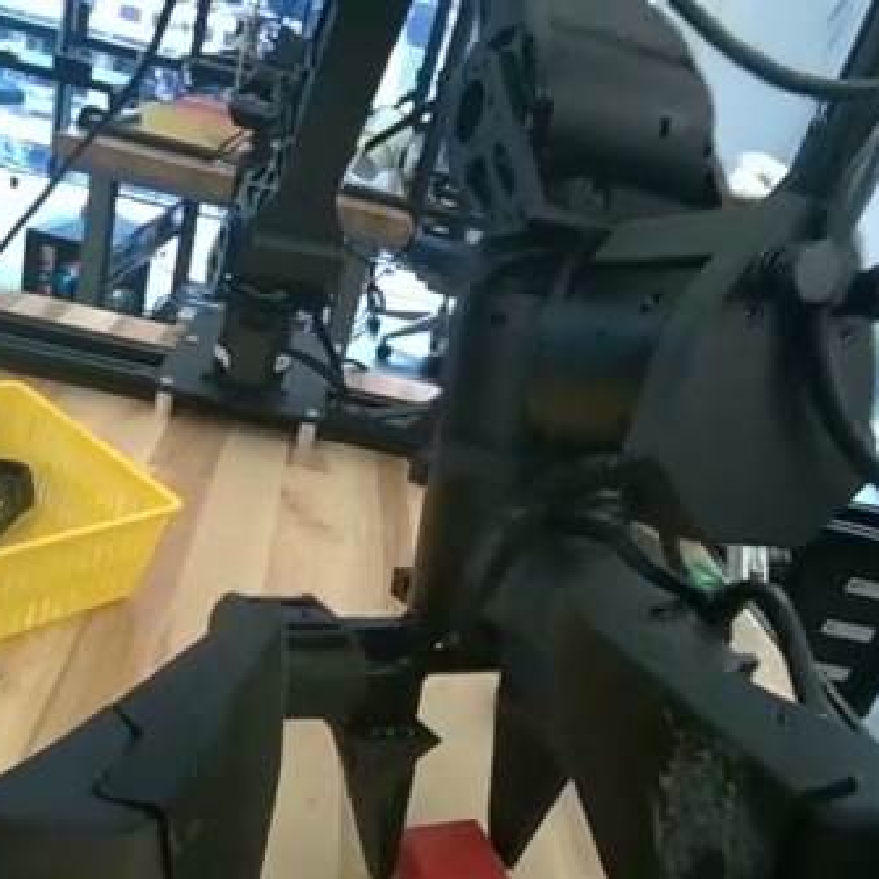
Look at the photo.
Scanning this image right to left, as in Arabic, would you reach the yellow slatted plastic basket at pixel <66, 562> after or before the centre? after
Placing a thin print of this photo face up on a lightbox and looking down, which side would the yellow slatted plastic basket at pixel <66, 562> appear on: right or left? left
